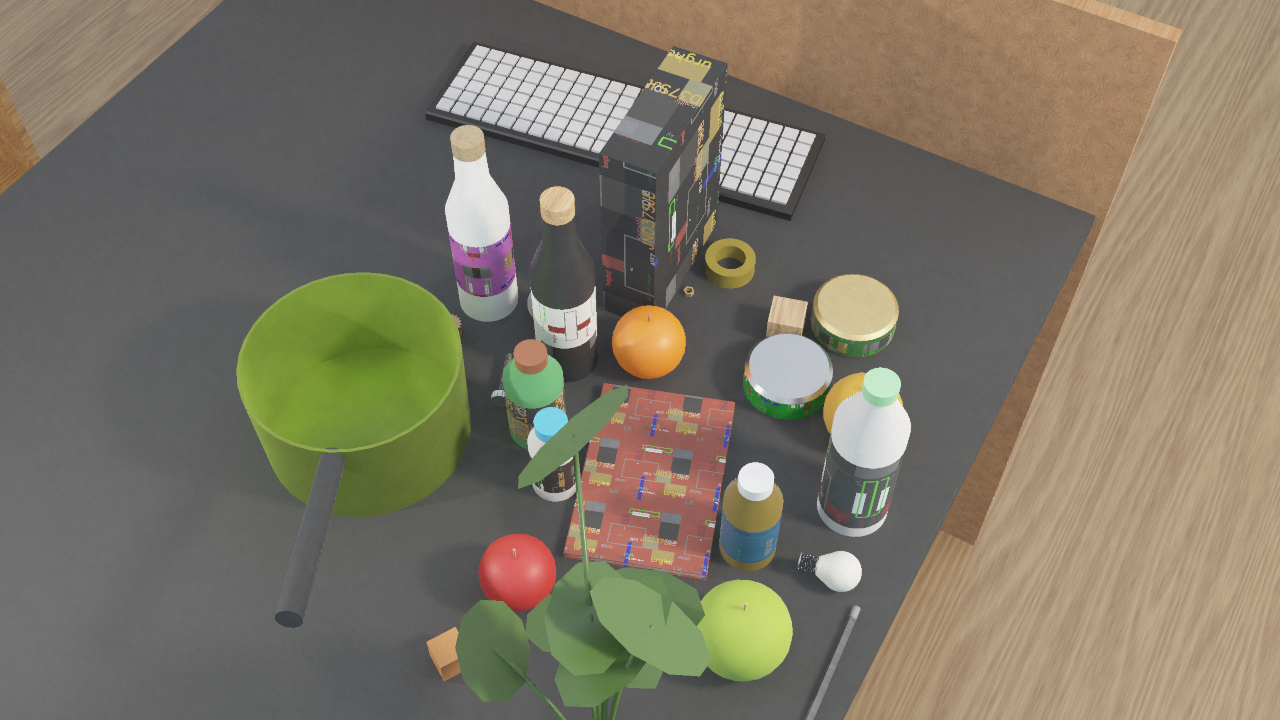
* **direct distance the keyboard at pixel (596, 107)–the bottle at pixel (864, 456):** 0.61 m
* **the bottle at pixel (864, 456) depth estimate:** 1.16 m
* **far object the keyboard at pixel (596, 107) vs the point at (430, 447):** The keyboard at pixel (596, 107)
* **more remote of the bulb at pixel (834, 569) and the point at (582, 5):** The point at (582, 5)
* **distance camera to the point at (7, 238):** 1.48 m
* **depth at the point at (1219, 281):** 2.39 m
